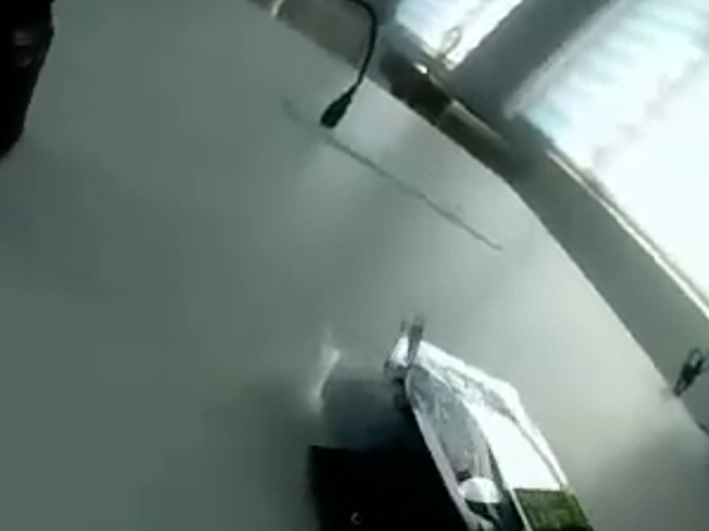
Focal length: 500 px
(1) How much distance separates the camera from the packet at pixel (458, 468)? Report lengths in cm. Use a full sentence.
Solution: The estimated depth of the packet at pixel (458, 468) from the camera is 14.6 centimeters.
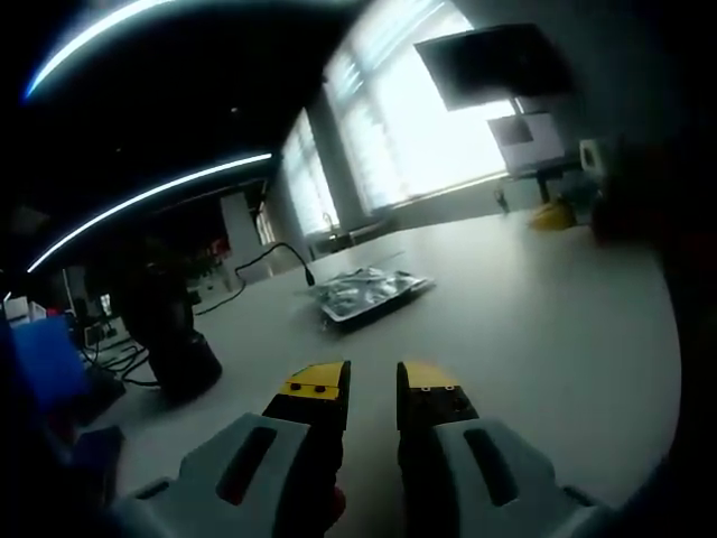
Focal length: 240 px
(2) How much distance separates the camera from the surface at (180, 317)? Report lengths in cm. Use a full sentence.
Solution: The estimated depth of the surface at (180, 317) from the camera is 18.6 centimeters.
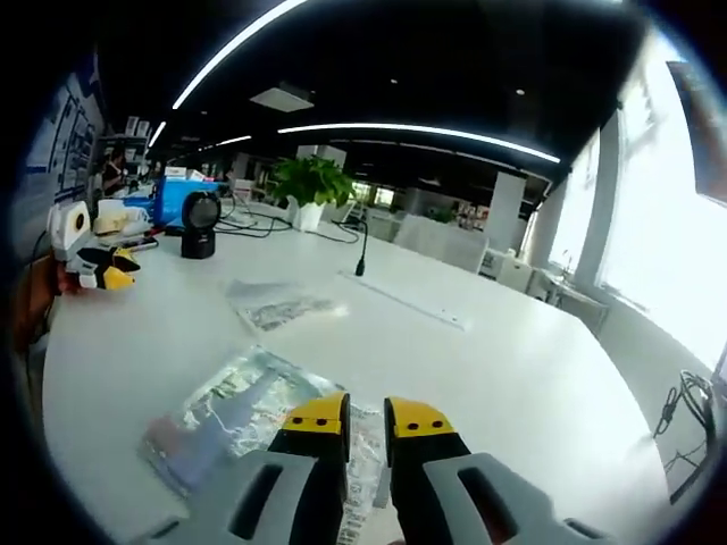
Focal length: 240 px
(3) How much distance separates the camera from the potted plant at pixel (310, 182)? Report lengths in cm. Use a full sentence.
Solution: The estimated depth of the potted plant at pixel (310, 182) from the camera is 84.2 centimeters.
